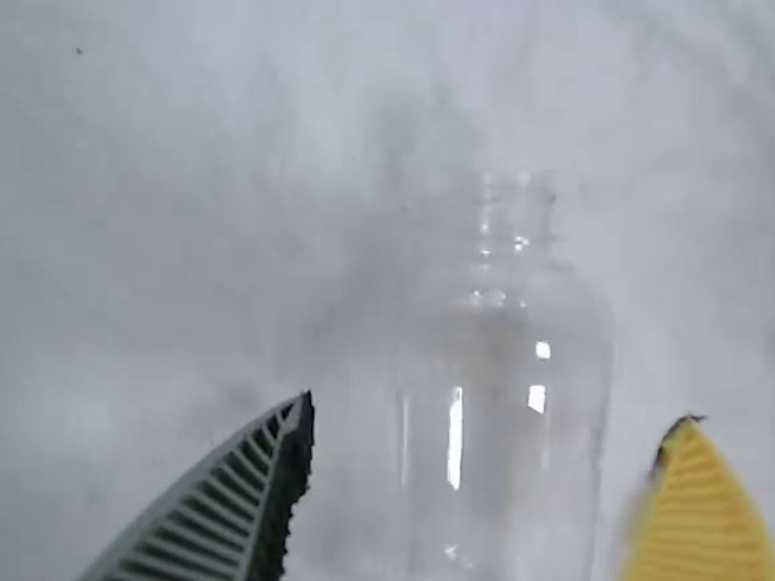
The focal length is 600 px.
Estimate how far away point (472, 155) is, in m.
0.126
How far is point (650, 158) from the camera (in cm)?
12.4
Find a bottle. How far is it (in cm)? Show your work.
Position in the image: (504, 347)
Opposite edges: (397, 407), (605, 407)
Size in pixels = 605 - 397 = 208 px
True size: about 4.7 cm
Distance from the camera = focal length * true size / size in pixels = 600 * 4.7 / 208 = 13.6 cm
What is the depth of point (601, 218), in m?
0.128
